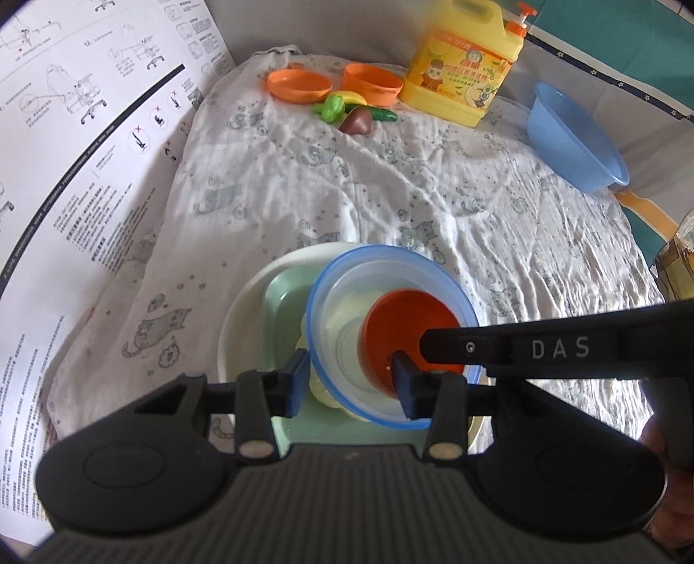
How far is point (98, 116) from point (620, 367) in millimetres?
408

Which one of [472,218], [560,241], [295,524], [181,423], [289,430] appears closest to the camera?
[295,524]

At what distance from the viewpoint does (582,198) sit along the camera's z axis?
0.490 metres

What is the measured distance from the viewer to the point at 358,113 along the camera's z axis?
36.3cm

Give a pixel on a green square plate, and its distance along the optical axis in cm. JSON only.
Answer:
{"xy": [282, 300], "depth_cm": 22.6}

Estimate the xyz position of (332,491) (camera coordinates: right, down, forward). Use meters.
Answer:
(-0.003, 0.038, 0.049)

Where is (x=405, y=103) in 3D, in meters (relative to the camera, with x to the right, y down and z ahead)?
(0.091, -0.286, 0.467)

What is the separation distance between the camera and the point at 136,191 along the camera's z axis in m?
0.268

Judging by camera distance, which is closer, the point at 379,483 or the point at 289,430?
the point at 379,483

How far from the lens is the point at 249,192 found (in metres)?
0.287

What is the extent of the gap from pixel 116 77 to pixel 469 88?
0.496m

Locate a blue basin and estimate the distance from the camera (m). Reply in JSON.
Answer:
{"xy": [573, 143], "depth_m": 0.420}

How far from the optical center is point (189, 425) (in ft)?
0.214

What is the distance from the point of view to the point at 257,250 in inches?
10.02

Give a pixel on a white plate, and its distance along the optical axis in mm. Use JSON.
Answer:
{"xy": [243, 321], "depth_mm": 203}

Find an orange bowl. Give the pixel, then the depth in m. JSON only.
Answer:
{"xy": [404, 321], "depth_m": 0.169}

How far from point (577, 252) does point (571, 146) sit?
0.660 feet

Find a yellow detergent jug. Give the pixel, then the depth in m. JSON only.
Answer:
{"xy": [464, 74], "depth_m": 0.402}

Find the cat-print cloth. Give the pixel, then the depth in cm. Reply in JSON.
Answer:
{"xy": [391, 187], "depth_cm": 32.8}

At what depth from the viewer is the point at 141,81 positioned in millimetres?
271

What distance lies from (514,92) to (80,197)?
0.760 metres

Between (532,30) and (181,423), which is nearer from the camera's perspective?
(181,423)

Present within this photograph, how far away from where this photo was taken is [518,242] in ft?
1.154
